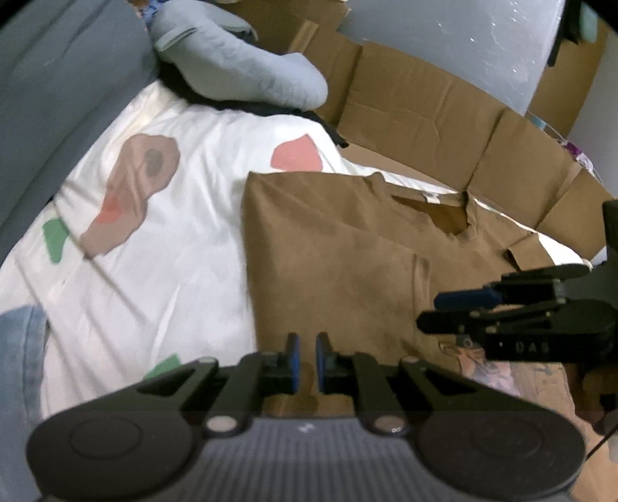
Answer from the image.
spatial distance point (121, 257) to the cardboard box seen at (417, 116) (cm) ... 51.9
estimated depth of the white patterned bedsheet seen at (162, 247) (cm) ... 21.4
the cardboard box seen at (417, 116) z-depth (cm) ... 44.9
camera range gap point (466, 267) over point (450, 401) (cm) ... 23.7
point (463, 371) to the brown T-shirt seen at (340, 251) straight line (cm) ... 15.3
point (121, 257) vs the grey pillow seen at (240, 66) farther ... grey pillow seen at (240, 66)
